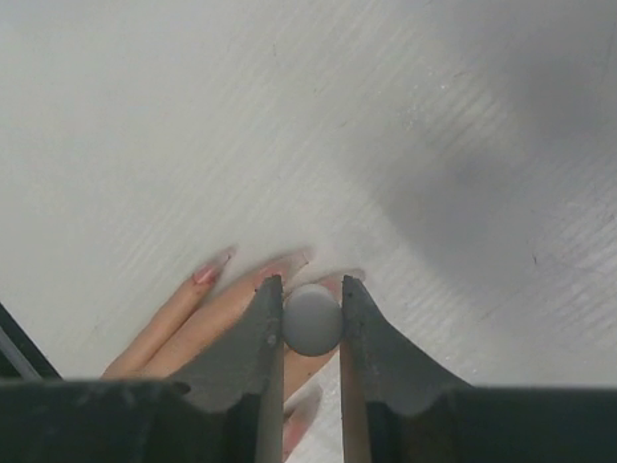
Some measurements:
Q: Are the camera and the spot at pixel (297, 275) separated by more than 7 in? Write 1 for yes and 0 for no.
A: 1
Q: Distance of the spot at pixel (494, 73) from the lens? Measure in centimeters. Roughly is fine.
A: Approximately 17 cm.
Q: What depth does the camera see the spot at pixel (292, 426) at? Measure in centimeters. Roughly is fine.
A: Close to 22 cm.
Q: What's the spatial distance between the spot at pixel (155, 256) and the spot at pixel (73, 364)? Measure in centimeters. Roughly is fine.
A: Roughly 9 cm.
